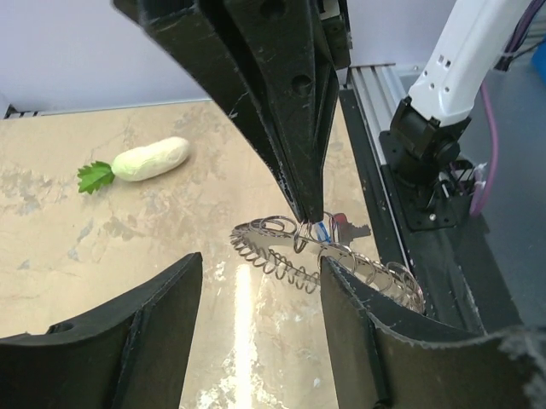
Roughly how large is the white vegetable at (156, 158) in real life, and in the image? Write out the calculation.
Physical span ≈ 12.7 cm
Edges: (112, 172), (189, 148)
Apparent span = √((189 - 112)² + (172 - 148)²) = 81 px
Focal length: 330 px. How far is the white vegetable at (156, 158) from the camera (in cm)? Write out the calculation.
Distance from the camera = focal length × physical span / apparent span = 330 × 12.7 / 81 = 51.7 cm
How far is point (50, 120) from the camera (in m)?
0.671
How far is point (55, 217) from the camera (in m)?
0.537
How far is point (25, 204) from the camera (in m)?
0.554
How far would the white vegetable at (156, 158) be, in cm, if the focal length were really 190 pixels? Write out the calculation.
Distance from the camera = focal length × physical span / apparent span = 190 × 12.7 / 81 = 29.8 cm
